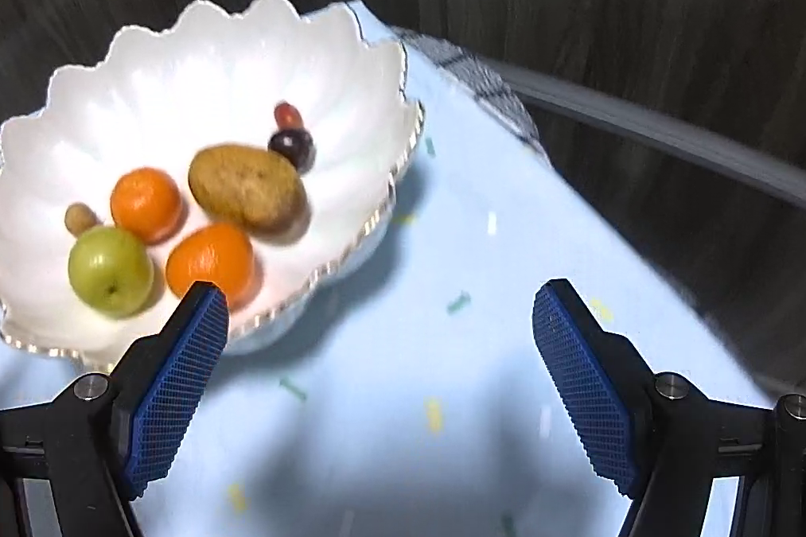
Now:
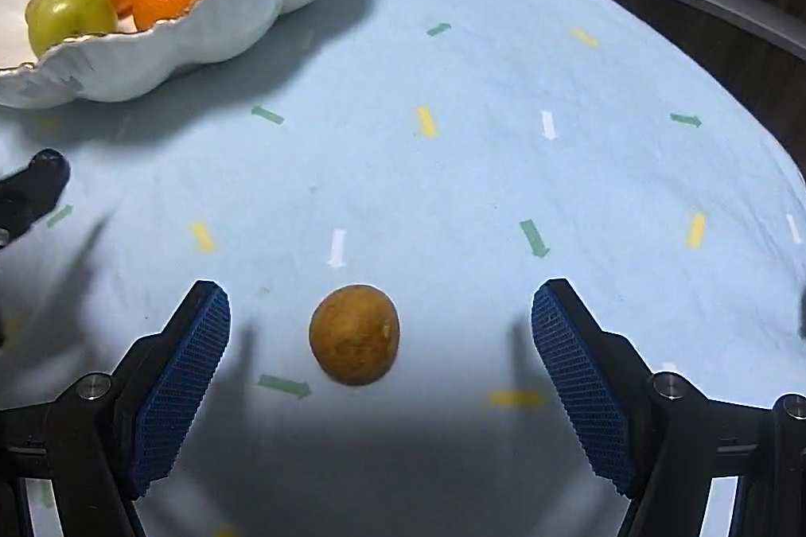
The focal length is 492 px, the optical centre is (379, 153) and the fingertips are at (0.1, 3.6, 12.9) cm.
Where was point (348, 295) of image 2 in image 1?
out of view
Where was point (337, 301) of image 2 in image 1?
out of view
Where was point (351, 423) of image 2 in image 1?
out of view
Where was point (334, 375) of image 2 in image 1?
out of view
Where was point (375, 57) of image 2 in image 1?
[395, 331]
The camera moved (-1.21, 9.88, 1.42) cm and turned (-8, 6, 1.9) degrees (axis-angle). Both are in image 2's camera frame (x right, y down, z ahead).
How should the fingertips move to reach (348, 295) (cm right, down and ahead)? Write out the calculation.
Match in image 1: out of view, so can't triangulate
Depth by eye: about 13.3 cm
Right of the camera: about -0.9 cm
Down from the camera: about 4.0 cm
From the fingertips = (right, down, depth) - fingertips = (-0.9, 4.0, 13.3) - (0.1, 3.6, 12.9) = (-1.0, 0.4, 0.4) cm
Between the fingers? yes
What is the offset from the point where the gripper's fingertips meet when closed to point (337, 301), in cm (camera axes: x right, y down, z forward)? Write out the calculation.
Match in image 1: out of view, so can't triangulate
Depth by eye: about 13.3 cm
Right of the camera = (x - centre x) * depth / focal length = (337 - 379) * 13.3 / 492 = -1.1 cm
Down from the camera = (y - centre y) * depth / focal length = (301 - 153) * 13.3 / 492 = 4.0 cm
From the fingertips = (right, down, depth) - fingertips = (-1.1, 4.0, 13.3) - (0.1, 3.6, 12.9) = (-1.2, 0.4, 0.4) cm
Between the fingers? yes
